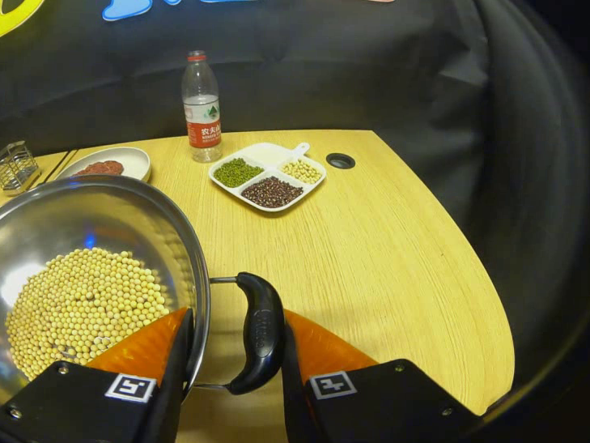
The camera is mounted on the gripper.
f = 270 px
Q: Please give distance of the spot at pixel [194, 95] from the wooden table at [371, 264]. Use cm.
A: approximately 37.2 centimetres
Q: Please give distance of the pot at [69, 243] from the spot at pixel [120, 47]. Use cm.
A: approximately 46.1 centimetres
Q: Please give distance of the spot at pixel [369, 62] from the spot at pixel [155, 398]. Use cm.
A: approximately 61.0 centimetres
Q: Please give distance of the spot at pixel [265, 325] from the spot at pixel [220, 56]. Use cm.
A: approximately 51.2 centimetres
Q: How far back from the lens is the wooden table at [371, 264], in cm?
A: approximately 29.5 centimetres
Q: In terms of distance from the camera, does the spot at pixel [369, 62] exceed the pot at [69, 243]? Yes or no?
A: yes
